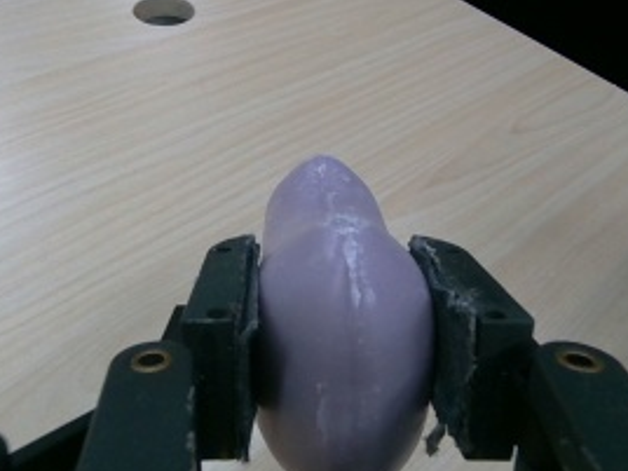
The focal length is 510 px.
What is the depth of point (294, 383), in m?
0.08
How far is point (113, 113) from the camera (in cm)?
32.5
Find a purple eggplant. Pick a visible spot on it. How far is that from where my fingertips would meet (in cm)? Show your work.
Where the fingertips would meet: at (336, 275), depth ≈ 11.4 cm
Purple eggplant: at (345, 340), depth ≈ 7.4 cm
Forward = object depth − fingertip depth = 7.4 − 11.4 = -4.0 cm
Right of the fingertips ≈ -0.2 cm
Down from the fingertips ≈ 0.7 cm
Straight-line distance = √(forward² + right² + down²) = √((-4.0)² + (-0.2)² + 0.7²) = 4.1 cm
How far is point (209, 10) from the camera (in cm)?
41.9
